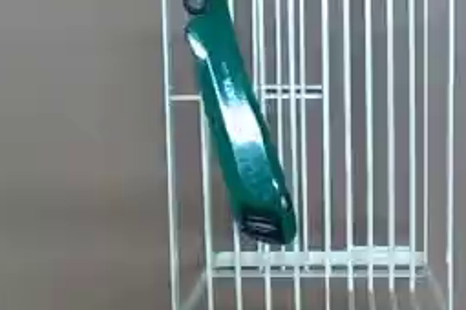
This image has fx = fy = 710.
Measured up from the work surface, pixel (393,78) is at 0.000 m.
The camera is 0.591 m above the work surface.
